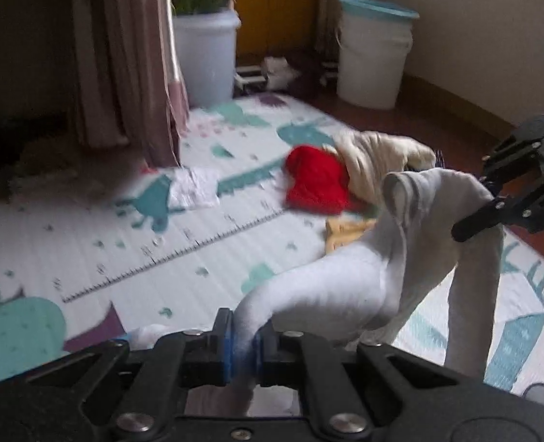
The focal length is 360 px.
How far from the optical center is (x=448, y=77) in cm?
151.8

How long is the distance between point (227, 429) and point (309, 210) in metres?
0.840

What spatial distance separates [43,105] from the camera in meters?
1.135

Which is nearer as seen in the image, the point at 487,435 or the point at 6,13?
the point at 487,435

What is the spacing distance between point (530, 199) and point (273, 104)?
1.293 metres

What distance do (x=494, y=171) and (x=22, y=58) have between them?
1441 millimetres

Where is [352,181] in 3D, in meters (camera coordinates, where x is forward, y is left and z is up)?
(0.908, -0.206, 0.102)

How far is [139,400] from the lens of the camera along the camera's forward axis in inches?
2.50

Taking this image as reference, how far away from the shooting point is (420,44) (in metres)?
1.554

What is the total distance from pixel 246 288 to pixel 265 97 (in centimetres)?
104.2

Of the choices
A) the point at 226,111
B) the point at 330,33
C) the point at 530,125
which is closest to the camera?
the point at 530,125

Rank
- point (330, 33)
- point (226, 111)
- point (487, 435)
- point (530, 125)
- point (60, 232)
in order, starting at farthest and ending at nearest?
1. point (330, 33)
2. point (226, 111)
3. point (60, 232)
4. point (530, 125)
5. point (487, 435)

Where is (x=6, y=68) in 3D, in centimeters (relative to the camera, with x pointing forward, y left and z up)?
(98.6, 97.3, 58.6)

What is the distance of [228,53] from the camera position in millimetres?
1322

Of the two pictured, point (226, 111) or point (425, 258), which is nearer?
point (425, 258)

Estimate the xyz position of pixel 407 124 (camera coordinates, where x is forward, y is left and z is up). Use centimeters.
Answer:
(139.6, -57.0, 40.4)

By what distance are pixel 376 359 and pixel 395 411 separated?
1.8 centimetres

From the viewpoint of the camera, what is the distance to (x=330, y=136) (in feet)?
4.029

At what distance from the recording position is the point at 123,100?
884 mm

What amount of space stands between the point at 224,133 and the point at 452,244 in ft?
3.374

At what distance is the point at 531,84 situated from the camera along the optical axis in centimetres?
118.9

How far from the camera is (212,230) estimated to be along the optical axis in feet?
2.661

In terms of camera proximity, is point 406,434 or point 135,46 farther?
point 135,46
